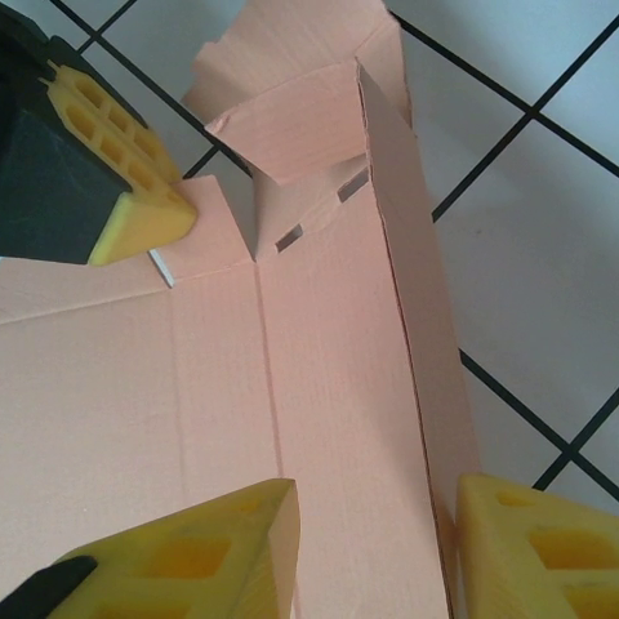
what's the side-to-side gap from the fingers to the paper box near (125,393)
Report lengths in centimeters.
Left: 10.4 cm
How far should the end effector advance along its axis to be level with the paper box near (125,393)? Report lengths in centimeters.
About 10.9 cm
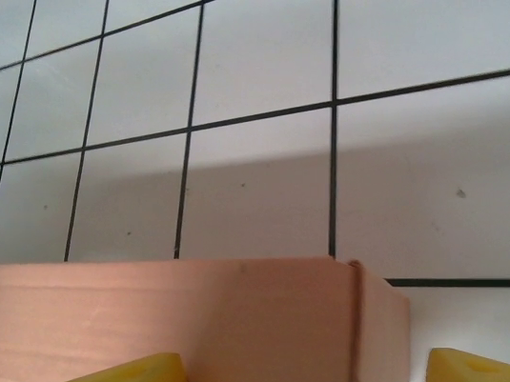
what's the side-to-side gap from the fingers to the box near (291,347)
Report lengths in centimeters.
Left: 0.3 cm
